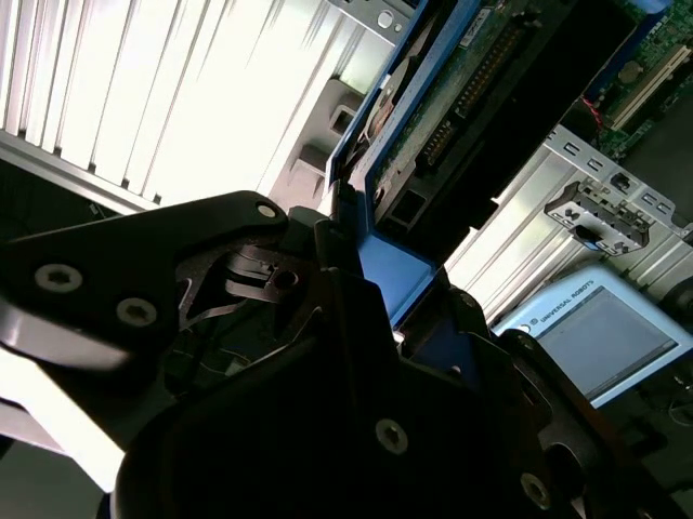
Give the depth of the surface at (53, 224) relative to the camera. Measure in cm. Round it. about 149 centimeters
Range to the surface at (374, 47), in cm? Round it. about 42 centimeters
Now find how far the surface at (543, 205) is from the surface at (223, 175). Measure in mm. about 378 millimeters
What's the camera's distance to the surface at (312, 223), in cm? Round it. about 13 centimeters
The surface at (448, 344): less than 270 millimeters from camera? yes
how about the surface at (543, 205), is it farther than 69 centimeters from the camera no
